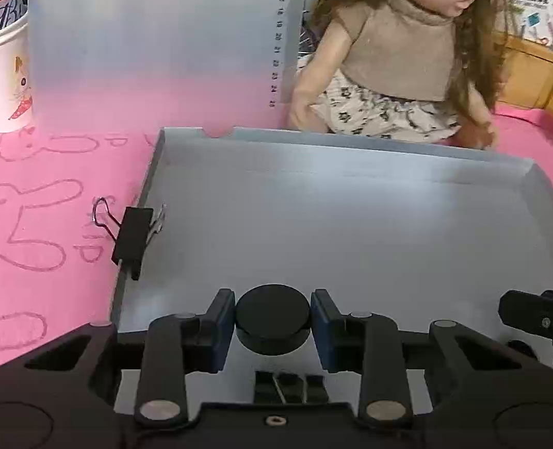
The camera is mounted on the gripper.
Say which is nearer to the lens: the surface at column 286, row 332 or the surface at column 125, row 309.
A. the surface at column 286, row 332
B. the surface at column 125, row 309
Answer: A. the surface at column 286, row 332
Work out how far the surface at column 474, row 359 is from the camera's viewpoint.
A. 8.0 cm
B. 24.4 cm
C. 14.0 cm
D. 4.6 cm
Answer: A. 8.0 cm
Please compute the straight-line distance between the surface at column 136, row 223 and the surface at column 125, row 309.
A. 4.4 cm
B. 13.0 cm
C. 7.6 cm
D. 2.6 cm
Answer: A. 4.4 cm
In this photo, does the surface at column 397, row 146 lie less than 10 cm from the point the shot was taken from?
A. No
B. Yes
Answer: A. No
